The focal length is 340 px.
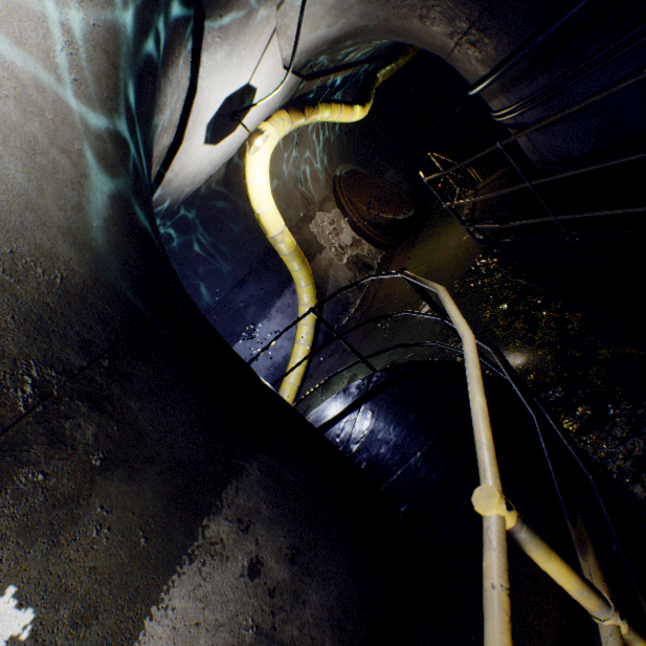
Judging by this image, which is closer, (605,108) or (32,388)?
(32,388)

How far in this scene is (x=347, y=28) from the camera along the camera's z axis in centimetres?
457

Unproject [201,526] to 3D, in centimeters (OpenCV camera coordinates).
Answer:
(-58, 97, 161)

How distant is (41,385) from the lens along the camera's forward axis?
1.36 m

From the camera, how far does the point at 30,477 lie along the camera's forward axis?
4.15 ft

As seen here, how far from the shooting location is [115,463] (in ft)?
4.82

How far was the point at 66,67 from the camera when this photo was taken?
1.61 meters

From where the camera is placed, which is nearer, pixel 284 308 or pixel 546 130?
pixel 546 130

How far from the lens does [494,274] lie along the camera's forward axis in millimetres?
5840

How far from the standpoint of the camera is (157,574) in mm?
1426

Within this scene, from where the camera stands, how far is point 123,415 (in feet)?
5.13

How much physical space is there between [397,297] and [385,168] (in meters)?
7.10

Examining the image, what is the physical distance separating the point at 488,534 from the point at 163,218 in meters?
6.03

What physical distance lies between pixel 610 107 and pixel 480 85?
1.64 m

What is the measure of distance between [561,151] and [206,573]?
5803mm

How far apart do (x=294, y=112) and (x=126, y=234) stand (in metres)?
5.28

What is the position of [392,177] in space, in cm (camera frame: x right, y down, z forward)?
(271, -571, 1306)

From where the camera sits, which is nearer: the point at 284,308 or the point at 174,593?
the point at 174,593

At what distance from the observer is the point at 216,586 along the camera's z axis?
1.55 m

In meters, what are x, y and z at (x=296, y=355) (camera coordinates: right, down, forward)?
(-0.59, 0.73, 7.67)

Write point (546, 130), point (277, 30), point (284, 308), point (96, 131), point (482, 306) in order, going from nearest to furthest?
point (96, 131), point (277, 30), point (546, 130), point (482, 306), point (284, 308)

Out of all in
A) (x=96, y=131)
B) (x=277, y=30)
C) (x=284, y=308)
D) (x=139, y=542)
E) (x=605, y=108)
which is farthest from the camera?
(x=284, y=308)

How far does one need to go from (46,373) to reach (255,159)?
198 inches
